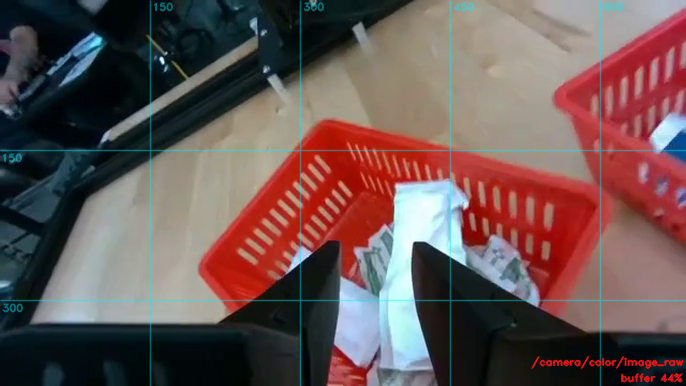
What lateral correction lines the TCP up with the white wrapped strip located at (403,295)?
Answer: Right: 16 millimeters
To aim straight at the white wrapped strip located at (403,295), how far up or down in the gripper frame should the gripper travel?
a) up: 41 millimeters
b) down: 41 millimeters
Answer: b
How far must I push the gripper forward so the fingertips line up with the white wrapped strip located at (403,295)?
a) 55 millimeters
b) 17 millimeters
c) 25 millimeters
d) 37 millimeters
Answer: d
